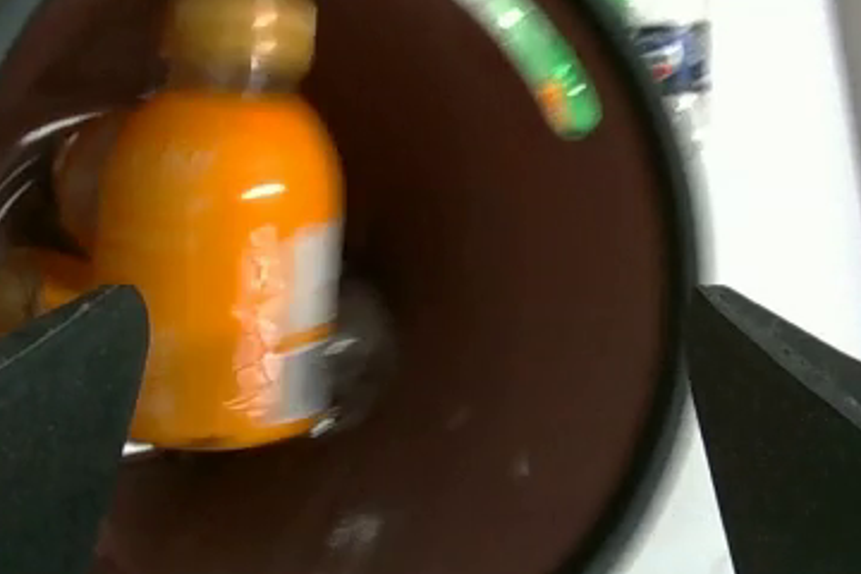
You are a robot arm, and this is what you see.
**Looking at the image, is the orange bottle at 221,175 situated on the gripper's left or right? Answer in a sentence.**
The lateral correction needed for the orange bottle at 221,175 is to the left.

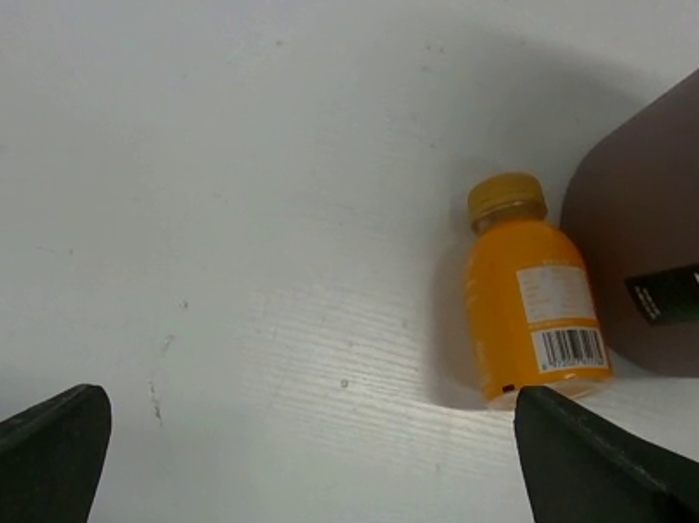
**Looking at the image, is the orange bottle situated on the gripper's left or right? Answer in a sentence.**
The lateral correction needed for the orange bottle is to the right.

